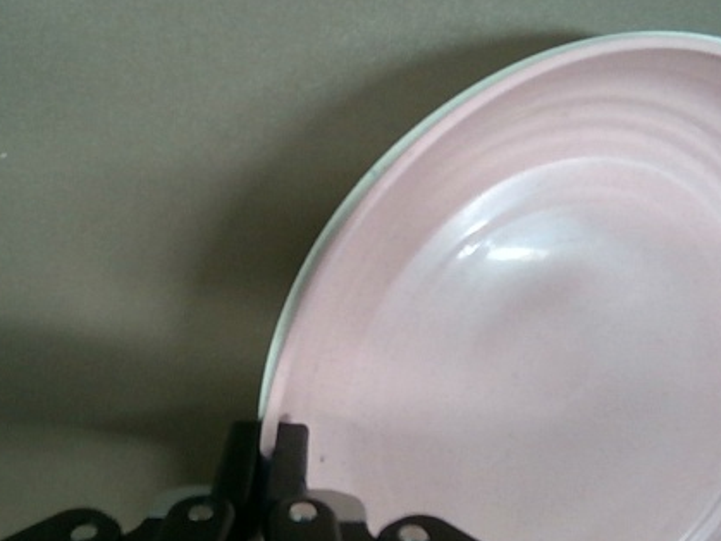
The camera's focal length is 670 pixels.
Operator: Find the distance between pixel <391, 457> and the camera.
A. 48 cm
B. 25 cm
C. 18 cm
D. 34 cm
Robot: C
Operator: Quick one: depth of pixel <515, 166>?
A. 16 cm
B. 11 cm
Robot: A
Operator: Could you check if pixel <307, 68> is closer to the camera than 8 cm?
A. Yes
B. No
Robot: B
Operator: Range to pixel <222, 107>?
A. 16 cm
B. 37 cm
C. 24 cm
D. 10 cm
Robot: A
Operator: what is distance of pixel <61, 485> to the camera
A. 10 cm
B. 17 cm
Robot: B
